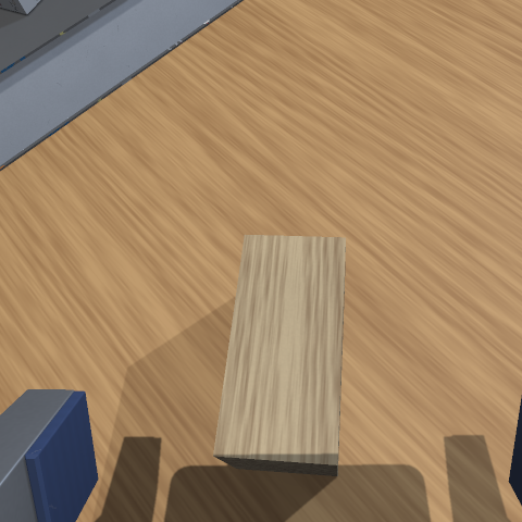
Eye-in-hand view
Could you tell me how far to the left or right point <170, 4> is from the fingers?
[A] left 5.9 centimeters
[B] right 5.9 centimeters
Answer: A
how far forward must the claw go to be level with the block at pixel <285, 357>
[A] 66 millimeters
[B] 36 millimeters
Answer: B
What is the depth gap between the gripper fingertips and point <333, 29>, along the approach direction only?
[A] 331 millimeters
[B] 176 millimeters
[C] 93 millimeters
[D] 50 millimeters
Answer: B
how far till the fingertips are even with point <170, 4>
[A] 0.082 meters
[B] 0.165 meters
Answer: B
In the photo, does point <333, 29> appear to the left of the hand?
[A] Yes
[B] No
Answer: B
